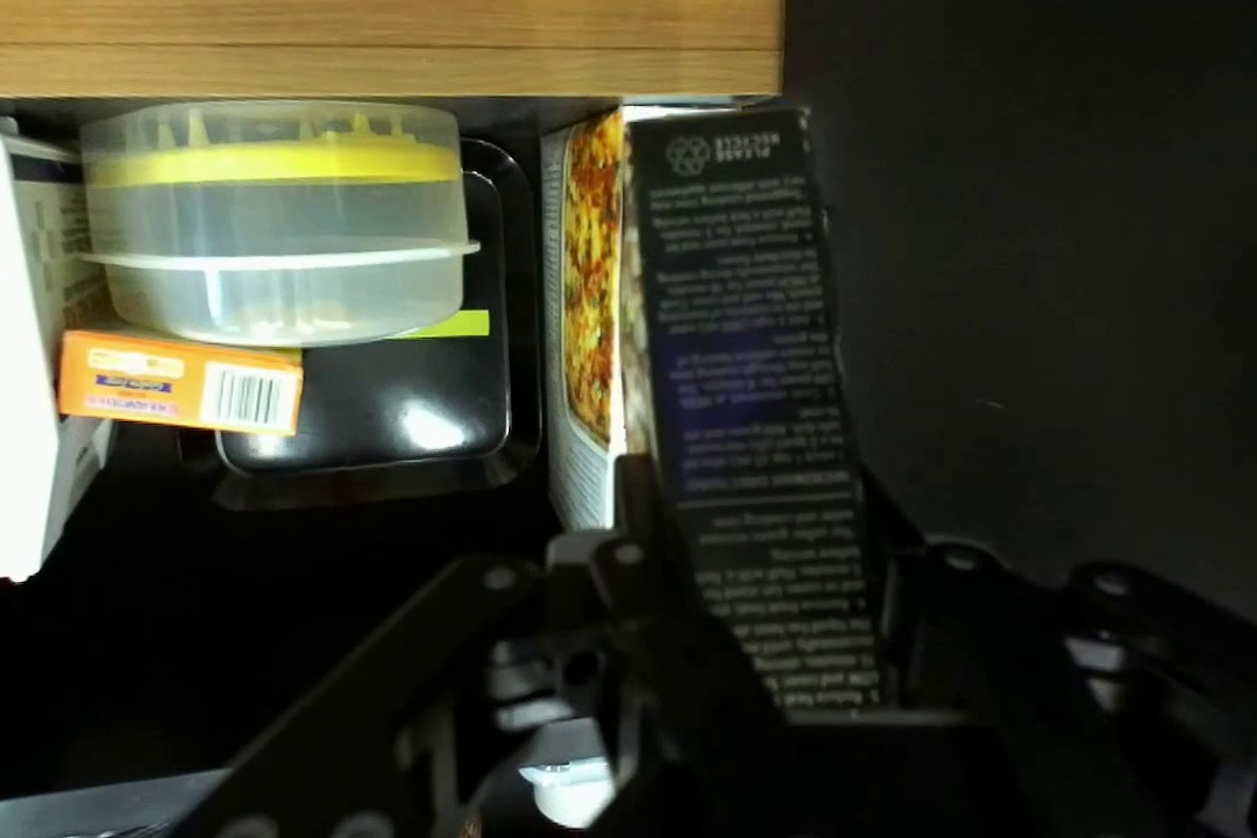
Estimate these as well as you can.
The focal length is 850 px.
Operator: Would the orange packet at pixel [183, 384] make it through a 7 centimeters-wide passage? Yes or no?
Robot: Yes.
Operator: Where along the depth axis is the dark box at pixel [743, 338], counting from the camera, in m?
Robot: About 0.14 meters.
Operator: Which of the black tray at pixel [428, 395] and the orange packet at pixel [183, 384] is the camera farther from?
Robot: The black tray.
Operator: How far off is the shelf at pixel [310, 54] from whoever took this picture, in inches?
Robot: About 14 inches.
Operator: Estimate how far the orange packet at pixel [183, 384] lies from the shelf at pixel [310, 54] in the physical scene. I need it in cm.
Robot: About 16 centimeters.
